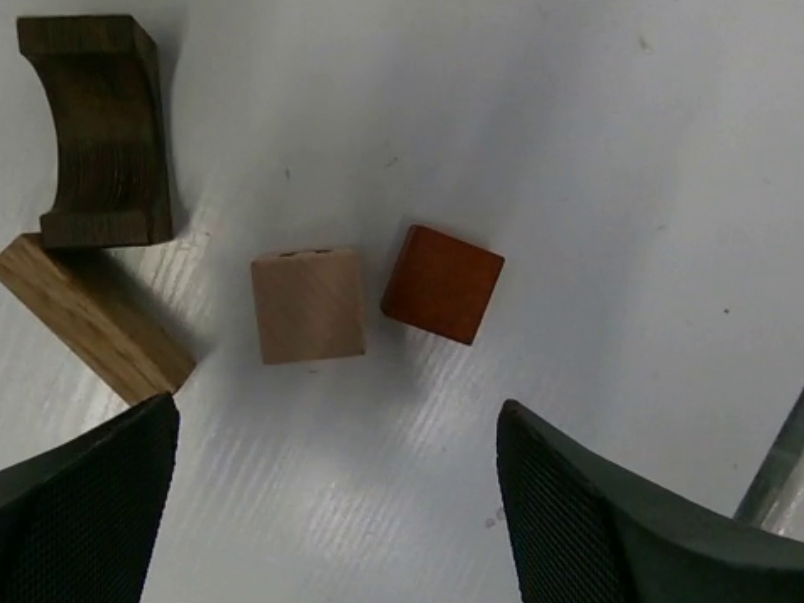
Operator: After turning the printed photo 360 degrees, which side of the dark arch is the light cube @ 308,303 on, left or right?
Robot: right
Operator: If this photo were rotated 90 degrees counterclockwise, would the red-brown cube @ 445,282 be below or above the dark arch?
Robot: above
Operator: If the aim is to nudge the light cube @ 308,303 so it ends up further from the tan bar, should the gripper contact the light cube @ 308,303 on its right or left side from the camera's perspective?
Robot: left
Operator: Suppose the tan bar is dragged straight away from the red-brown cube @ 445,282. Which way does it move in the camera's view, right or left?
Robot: left
